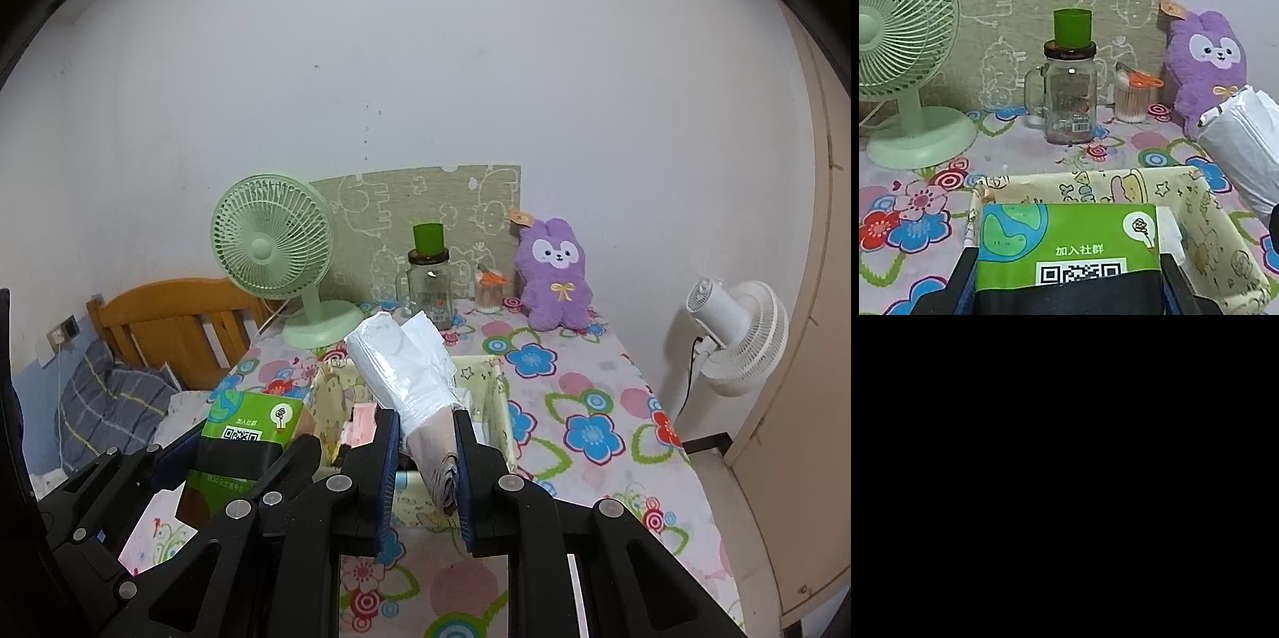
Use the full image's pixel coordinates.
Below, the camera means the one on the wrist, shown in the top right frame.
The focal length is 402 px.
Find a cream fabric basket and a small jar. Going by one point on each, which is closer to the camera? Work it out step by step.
Cream fabric basket: at (1224, 247), depth ≈ 27.5 cm
Small jar: at (1132, 101), depth ≈ 61.9 cm
Comparison: 27.5 < 61.9
Answer: cream fabric basket
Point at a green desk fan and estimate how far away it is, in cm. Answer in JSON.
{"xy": [875, 45], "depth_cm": 38.9}
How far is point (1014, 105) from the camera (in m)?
0.691
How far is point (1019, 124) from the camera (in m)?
0.635
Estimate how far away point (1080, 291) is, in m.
0.096
